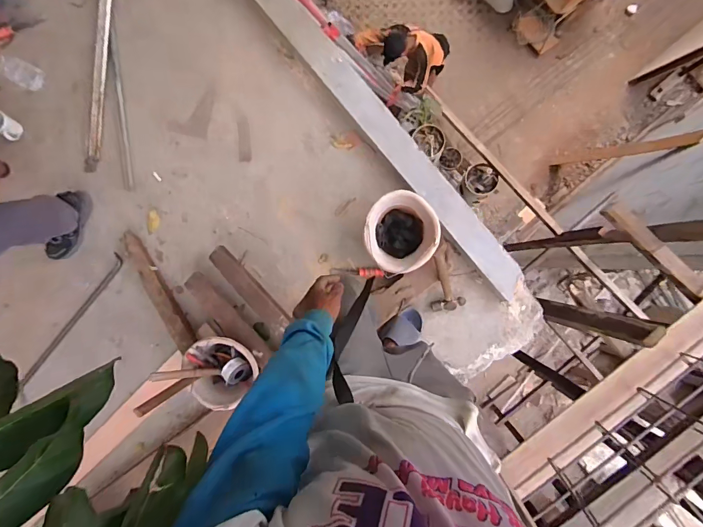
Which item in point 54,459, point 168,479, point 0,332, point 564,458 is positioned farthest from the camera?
point 0,332

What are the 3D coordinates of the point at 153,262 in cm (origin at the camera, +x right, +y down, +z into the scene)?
(-75.9, -0.4, 153.7)

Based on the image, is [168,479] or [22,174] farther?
[22,174]

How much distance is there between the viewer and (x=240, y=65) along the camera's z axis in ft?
5.014

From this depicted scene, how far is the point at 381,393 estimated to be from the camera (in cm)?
64.9

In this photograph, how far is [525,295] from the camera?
144.2 centimetres

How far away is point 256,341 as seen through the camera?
1441mm

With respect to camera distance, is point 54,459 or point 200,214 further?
point 200,214

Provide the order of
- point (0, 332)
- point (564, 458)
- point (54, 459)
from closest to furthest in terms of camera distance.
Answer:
point (54, 459) < point (564, 458) < point (0, 332)

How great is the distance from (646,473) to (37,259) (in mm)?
2157

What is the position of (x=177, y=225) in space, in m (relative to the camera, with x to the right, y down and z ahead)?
(-0.670, -0.147, 1.547)

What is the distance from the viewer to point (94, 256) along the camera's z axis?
1.570m

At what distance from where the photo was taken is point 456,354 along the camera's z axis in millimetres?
1450

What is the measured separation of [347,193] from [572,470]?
4.014ft

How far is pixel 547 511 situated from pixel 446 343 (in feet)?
2.065

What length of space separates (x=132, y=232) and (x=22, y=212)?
13.25 inches

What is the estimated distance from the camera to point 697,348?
1.273 metres

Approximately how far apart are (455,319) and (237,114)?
112.0cm

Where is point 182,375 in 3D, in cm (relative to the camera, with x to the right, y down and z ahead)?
(-57.0, 37.8, 134.4)

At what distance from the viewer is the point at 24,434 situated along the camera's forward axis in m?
0.276

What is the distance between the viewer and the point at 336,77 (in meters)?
1.432

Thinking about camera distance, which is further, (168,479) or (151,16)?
(151,16)

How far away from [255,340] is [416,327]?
0.586 meters
